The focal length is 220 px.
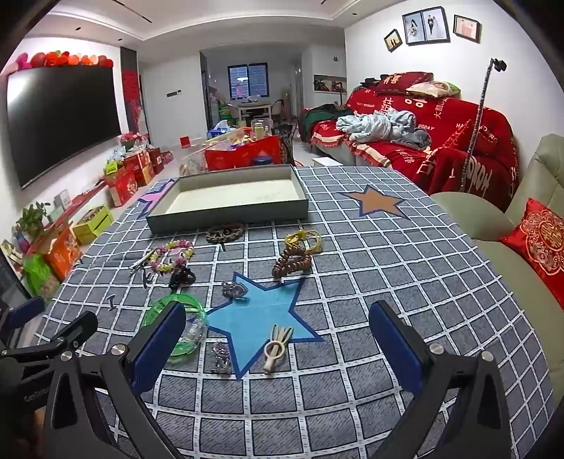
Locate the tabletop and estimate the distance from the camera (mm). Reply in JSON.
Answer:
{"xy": [370, 268], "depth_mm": 264}

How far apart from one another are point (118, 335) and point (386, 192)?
22.19 inches

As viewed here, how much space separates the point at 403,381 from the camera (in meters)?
0.061

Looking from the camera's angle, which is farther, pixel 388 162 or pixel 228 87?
pixel 228 87

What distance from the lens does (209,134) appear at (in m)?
1.187

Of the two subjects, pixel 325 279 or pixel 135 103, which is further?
pixel 135 103

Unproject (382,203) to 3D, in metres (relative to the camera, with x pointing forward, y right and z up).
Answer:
(0.408, 0.222, 0.079)

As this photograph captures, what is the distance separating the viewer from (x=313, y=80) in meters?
3.665

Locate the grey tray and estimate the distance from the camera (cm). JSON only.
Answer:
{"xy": [226, 212], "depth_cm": 34.7}

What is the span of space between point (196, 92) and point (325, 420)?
17.209 feet

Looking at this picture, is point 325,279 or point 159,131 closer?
point 325,279

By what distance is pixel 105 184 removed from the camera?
1.740 metres

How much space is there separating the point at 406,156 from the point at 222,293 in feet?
4.261

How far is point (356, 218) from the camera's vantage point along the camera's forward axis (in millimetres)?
362

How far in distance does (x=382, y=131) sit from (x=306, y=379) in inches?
65.53

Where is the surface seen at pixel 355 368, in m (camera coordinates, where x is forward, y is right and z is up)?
(0.163, 0.072, -0.114)

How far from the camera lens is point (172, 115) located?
3807mm

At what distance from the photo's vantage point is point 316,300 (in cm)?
23.1

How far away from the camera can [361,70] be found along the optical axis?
235.0cm
